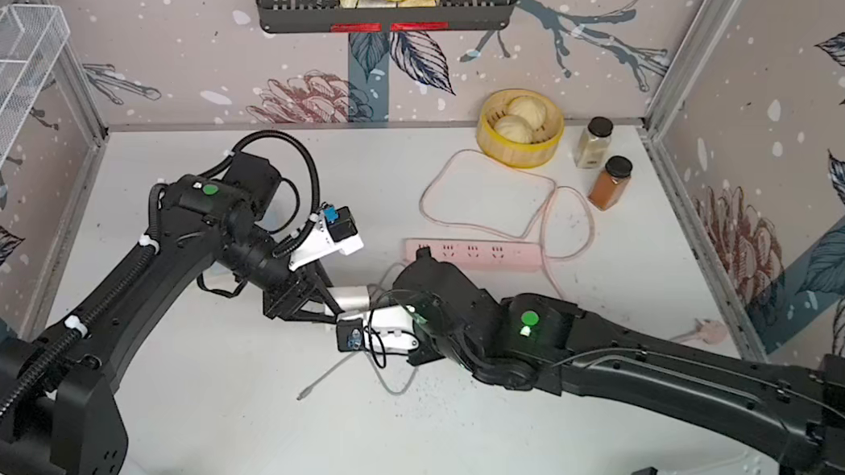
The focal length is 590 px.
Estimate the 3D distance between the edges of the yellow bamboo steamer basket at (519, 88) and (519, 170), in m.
0.180
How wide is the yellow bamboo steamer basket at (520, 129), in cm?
17.9
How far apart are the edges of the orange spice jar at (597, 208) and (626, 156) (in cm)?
11.3
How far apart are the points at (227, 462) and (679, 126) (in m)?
1.091
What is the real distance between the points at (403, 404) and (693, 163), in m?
0.753
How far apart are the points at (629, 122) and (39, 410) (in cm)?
119.9
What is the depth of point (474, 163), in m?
1.169
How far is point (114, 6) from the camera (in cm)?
107.6
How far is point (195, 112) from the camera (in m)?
1.255
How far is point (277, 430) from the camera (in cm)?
85.2
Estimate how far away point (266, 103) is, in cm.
124.3
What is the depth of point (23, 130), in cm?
81.0
